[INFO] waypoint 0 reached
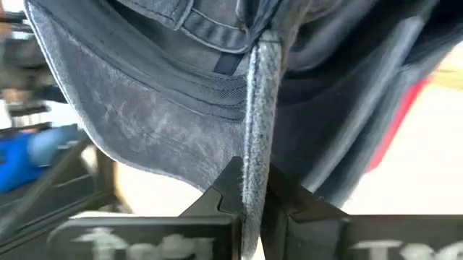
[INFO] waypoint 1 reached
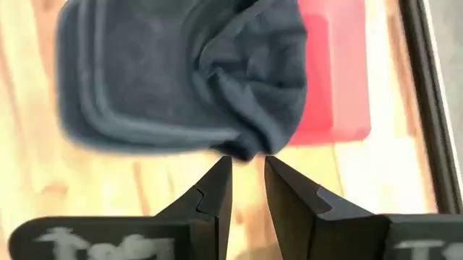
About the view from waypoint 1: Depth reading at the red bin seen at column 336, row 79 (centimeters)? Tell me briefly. Depth: 33.2 centimetres.
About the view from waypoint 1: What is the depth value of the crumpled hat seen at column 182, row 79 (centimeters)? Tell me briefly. Roughly 32.1 centimetres.
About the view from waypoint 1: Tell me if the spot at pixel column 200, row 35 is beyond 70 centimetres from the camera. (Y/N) N.
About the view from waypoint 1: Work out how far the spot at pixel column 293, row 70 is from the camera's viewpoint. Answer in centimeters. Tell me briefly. Depth: 31.0 centimetres.
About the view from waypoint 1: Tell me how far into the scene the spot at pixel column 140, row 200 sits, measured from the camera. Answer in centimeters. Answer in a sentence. That's 32.1 centimetres.
